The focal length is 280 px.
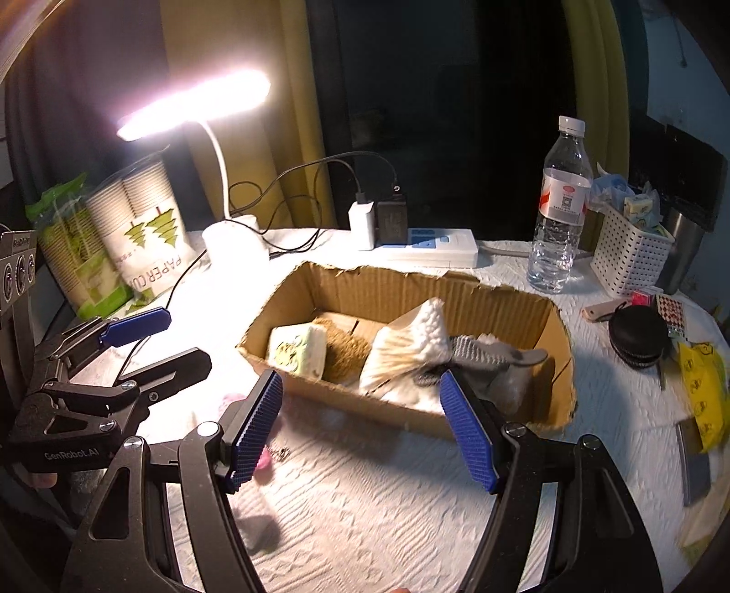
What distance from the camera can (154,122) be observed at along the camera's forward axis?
0.568 feet

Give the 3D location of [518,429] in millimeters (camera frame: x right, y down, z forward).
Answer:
(49, 41, 71)

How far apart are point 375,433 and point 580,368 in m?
0.222

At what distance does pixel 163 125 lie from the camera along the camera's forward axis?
186mm

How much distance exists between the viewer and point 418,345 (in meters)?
0.196

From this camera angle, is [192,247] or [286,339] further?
[192,247]

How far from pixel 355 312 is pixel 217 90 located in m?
0.275

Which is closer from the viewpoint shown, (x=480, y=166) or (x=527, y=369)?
(x=527, y=369)

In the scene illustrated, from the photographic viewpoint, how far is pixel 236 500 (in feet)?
0.556

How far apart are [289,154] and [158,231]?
0.312m

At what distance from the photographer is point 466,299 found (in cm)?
25.0

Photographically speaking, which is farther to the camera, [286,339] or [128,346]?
[128,346]

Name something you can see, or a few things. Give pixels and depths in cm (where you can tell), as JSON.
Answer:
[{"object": "water bottle", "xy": [558, 205]}, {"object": "black round case", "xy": [638, 335]}, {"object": "white basket", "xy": [629, 256]}, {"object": "tissue pack", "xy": [299, 349], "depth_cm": 21.6}, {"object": "torn cardboard box", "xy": [401, 415], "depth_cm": 17.8}]

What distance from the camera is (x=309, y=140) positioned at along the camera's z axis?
0.490 m

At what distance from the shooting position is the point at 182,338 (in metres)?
0.315

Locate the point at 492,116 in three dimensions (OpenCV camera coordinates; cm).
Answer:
(35.6, -49.2, 58.4)

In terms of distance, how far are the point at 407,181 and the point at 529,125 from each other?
0.410 meters

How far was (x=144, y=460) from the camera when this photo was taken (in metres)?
0.054
